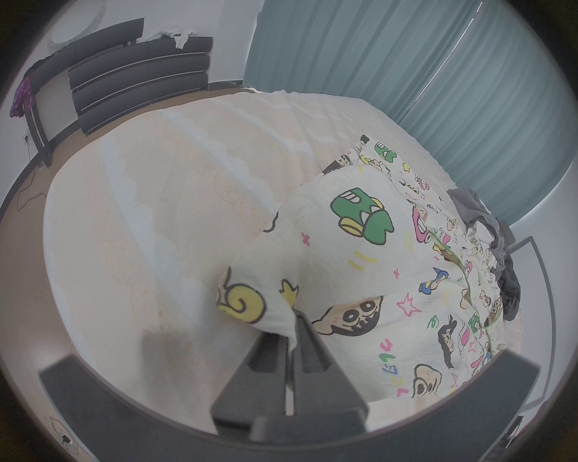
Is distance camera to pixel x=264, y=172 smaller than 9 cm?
no

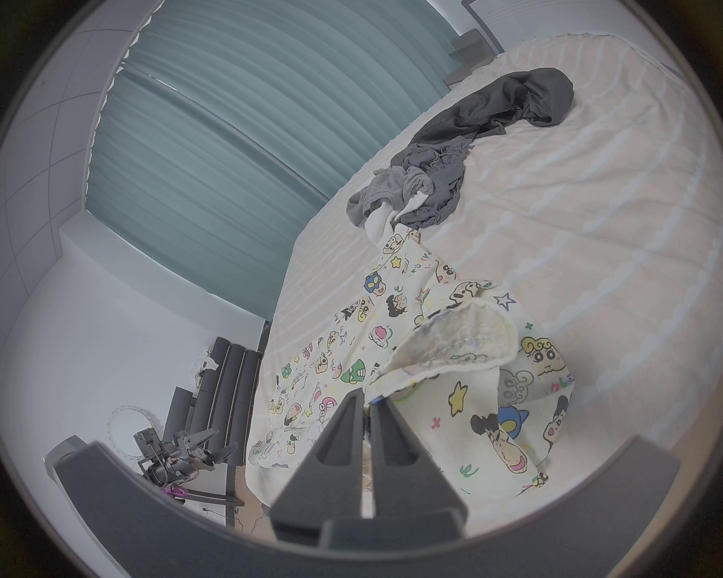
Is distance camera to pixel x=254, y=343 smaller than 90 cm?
no

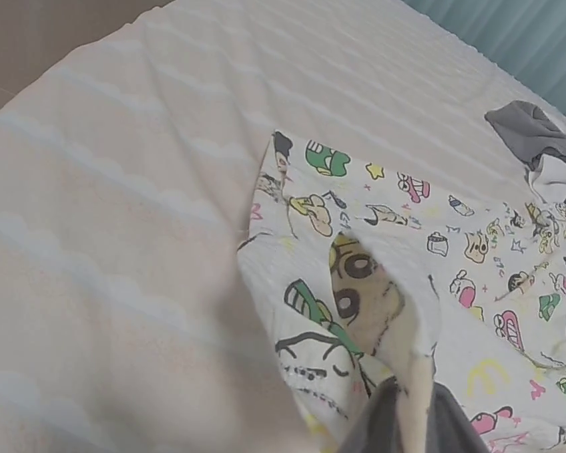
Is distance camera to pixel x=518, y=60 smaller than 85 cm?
no

